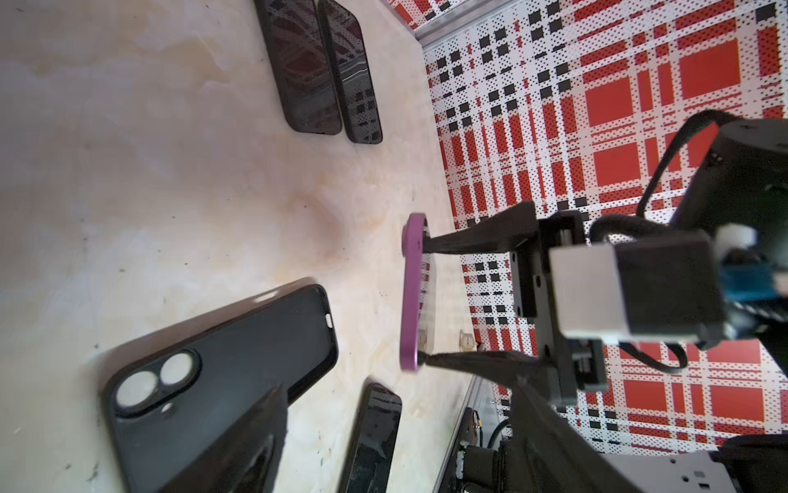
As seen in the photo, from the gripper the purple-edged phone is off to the right.
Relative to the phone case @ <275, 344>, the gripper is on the right.
